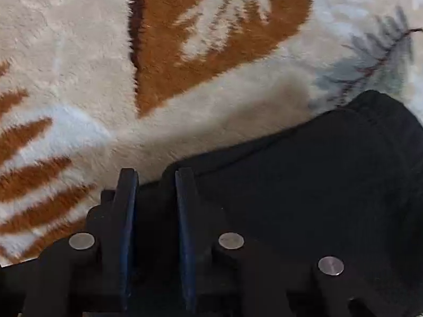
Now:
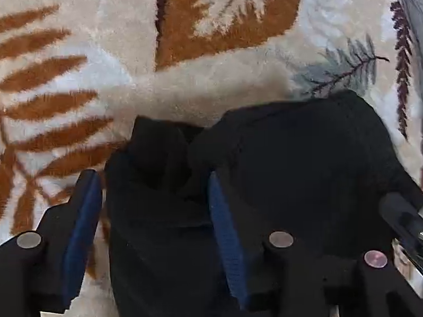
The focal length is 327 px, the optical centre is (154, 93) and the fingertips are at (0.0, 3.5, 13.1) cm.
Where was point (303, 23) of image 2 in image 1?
[321, 10]
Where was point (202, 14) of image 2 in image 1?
[189, 32]
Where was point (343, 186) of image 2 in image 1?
[373, 210]
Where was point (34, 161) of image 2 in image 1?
[15, 243]
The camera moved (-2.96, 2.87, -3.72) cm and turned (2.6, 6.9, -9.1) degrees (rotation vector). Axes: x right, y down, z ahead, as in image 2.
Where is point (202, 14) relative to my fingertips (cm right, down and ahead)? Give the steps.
In image 1: (189, 32)
Lens distortion: small
Without the rotation = (189, 32) rotated by (-2.6, -6.9, 9.1) degrees = (157, 51)
Parallax in x = 157 - 202 = -45 px
Pixels from centre = 157 - 154 = 3 px
Depth = (focal length * move right - pixels from centre * move ahead) / parallax = (327 * (-2.96) - 3 * (-3.72)) / (-45) = (-967.92 - (-11.16)) / (-45) = -956.76 / (-45) = 21.3 cm
Right of the camera ~ 3.2 cm
Down from the camera ~ -5.3 cm
From the fingertips = (right, down, depth) - fingertips = (3.2, -5.3, 21.3) - (0.0, 3.5, 13.1) = (3.2, -8.8, 8.2) cm
Between the fingers? no
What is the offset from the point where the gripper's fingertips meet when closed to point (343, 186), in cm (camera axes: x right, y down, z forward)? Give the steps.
In image 1: (373, 210)
Lens distortion: too large to triangulate
Depth by eye ~ 16.6 cm
Right of the camera ~ 11.3 cm
Down from the camera ~ 5.5 cm
From the fingertips = (right, down, depth) - fingertips = (11.3, 5.5, 16.6) - (0.0, 3.5, 13.1) = (11.3, 2.0, 3.5) cm
Between the fingers? no
